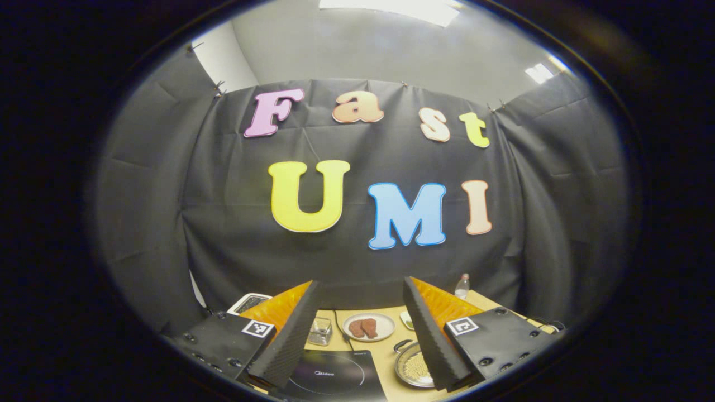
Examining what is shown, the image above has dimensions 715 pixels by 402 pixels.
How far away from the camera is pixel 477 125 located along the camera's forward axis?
95.8 cm

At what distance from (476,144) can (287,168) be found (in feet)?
3.765

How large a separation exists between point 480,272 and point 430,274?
353mm

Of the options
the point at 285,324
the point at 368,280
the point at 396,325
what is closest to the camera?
the point at 285,324

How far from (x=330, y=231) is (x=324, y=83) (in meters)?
1.058

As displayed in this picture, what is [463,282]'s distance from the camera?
61.8 centimetres

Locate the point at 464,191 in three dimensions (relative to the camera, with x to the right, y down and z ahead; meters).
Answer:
(0.589, -0.075, 0.855)

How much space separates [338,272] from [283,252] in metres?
0.265

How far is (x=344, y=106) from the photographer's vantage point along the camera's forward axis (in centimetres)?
88.5

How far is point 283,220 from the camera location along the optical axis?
736 mm

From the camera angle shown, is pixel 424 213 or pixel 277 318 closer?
pixel 277 318

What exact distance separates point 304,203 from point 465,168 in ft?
2.954

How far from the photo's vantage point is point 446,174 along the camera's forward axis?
2.852 feet

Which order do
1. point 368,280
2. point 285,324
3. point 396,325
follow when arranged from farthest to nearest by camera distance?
1. point 368,280
2. point 396,325
3. point 285,324

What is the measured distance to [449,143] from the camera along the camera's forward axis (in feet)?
2.980

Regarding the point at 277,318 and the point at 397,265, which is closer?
the point at 277,318

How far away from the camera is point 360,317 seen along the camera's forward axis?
640 mm

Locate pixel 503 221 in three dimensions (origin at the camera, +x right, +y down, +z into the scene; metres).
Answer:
(0.894, 0.126, 0.823)

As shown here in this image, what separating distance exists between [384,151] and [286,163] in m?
0.486

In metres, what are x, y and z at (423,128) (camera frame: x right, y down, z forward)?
(0.381, -0.491, 0.902)

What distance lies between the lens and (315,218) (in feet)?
2.500

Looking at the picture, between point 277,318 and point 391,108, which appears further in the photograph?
point 391,108

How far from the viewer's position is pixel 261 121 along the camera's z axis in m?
0.804
